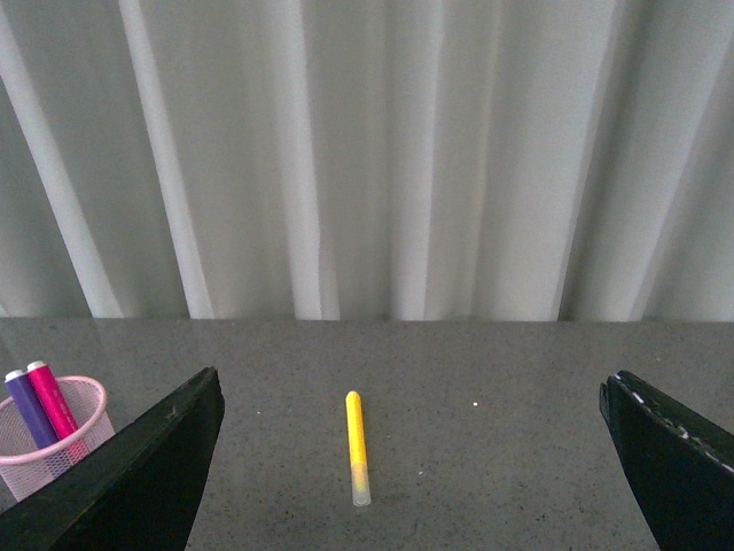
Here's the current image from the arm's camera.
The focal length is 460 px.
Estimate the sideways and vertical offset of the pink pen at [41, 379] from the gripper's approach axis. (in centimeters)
Left by 27.8 cm and down by 18.8 cm
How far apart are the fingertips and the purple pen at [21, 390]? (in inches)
Around 15.7 in
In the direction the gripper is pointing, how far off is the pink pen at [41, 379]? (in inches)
Around 8.1 in
